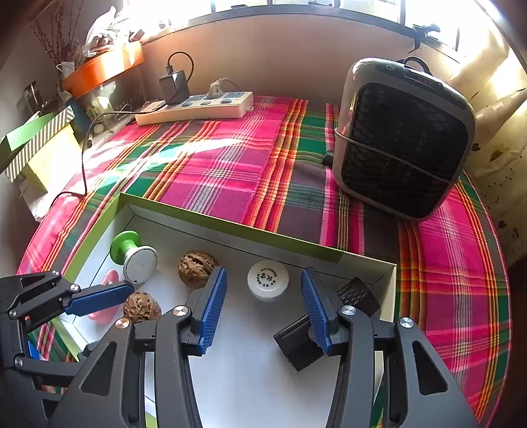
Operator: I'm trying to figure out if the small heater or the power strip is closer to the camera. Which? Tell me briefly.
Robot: The small heater, by the look of it.
